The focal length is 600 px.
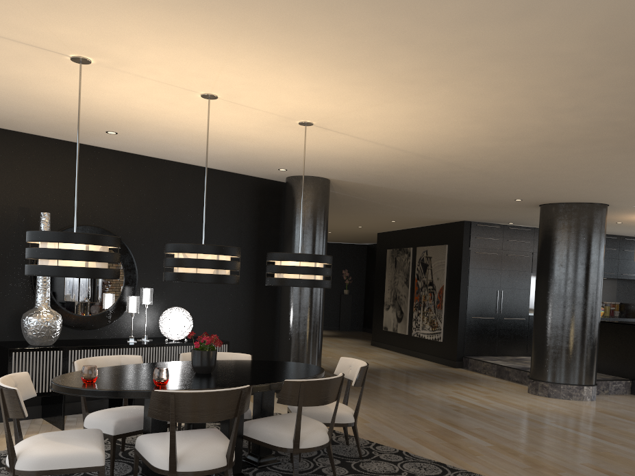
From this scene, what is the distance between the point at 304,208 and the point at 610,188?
3.61 m

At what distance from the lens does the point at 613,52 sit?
328 cm

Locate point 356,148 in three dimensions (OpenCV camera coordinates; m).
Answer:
(0.37, -0.83, 5.83)

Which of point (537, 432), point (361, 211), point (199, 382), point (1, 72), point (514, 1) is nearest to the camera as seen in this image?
point (514, 1)

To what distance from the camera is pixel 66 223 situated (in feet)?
19.9

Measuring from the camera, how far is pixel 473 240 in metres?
11.2

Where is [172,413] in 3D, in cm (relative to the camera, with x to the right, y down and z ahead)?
(-82, 99, 336)

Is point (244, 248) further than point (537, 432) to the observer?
Yes

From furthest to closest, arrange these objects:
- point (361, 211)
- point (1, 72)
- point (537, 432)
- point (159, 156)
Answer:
point (361, 211) → point (159, 156) → point (537, 432) → point (1, 72)

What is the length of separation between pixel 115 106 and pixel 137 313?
2530mm

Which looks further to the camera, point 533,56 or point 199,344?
point 199,344

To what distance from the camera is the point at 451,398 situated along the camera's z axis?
7.90 meters

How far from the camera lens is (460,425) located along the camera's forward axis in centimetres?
630

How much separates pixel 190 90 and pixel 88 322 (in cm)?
299

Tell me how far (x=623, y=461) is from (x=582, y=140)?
9.29ft

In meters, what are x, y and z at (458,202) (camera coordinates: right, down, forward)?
(2.07, -0.52, 8.96)

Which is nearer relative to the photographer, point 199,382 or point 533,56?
point 533,56

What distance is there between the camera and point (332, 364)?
35.1 ft

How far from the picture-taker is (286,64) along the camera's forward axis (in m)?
3.71

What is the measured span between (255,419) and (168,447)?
2.95ft

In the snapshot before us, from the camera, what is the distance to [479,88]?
3.95 m

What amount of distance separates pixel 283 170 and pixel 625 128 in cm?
369

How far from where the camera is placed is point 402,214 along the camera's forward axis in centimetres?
1081
